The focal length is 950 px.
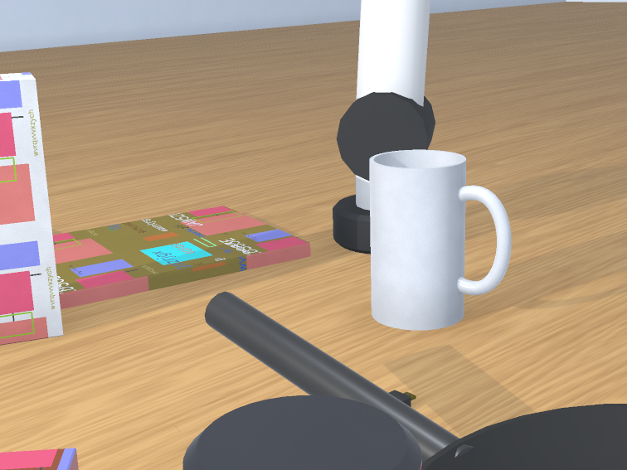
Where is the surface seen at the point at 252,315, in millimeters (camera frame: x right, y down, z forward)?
(-32, 43, 505)

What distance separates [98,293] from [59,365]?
0.12 metres

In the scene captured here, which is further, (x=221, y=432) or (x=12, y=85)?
(x=12, y=85)

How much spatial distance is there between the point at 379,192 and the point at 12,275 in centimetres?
25.7

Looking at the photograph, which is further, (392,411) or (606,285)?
(606,285)

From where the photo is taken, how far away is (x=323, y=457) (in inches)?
10.02

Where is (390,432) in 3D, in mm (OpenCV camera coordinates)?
(21, 55, 267)

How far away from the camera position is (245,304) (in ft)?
1.69

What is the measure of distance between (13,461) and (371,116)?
466 mm

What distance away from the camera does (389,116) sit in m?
0.81

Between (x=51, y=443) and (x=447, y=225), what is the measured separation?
29.2cm

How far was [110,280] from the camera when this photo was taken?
2.465 feet

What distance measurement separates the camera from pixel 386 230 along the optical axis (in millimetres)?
655

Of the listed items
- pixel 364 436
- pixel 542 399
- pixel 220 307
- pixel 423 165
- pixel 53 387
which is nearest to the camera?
pixel 364 436

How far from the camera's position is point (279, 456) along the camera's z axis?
0.26 meters

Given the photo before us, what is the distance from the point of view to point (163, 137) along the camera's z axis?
1449mm

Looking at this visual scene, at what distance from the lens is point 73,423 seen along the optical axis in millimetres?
545
